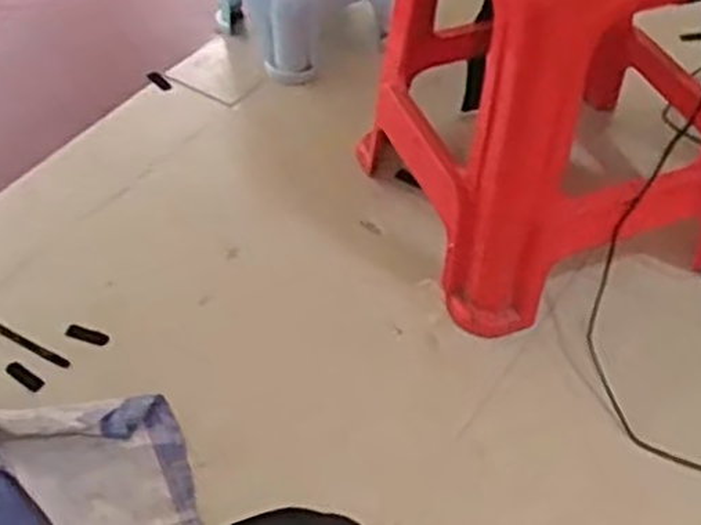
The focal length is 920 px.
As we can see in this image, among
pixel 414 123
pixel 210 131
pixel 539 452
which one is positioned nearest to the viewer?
pixel 539 452

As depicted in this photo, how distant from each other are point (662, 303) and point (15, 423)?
752 mm

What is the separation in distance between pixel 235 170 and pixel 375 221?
8.74 inches

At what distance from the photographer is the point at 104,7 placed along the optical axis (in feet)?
4.903

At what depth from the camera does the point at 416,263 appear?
1.166 m

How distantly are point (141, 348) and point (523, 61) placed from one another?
549 millimetres

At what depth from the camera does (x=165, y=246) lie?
3.934 ft

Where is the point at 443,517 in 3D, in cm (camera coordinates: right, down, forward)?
(9.4, 25.8, 92.2)

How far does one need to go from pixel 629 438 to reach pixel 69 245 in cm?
70.8

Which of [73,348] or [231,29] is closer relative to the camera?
[73,348]

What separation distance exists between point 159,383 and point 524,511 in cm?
43.5

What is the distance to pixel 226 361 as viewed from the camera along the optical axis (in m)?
1.073

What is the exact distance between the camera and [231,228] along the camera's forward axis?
4.068 ft

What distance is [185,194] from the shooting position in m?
1.269

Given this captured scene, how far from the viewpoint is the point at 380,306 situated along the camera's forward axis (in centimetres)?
112.1

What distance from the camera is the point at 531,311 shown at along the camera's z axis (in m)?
1.088

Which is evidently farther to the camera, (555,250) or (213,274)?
(213,274)

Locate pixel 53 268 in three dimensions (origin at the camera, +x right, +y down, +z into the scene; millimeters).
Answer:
(-363, 8, 1128)

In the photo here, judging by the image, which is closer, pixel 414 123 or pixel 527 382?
pixel 527 382

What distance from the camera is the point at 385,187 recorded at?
4.181ft

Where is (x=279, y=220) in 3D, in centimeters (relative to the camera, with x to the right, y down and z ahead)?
(-9.7, -5.8, 126.2)

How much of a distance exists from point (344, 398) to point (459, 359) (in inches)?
5.62

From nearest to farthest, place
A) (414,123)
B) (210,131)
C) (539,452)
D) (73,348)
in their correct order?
(539,452)
(73,348)
(414,123)
(210,131)
